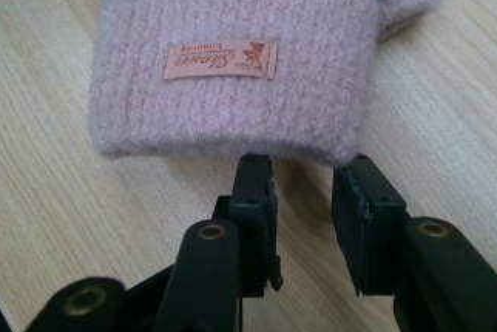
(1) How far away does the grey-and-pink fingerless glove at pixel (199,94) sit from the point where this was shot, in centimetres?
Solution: Around 9.0cm.
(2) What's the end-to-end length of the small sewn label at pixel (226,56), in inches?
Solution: Around 1.2in.
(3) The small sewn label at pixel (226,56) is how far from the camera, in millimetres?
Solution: Around 90mm.
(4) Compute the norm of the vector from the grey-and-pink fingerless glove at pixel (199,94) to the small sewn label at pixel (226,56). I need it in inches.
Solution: Around 0.5in.
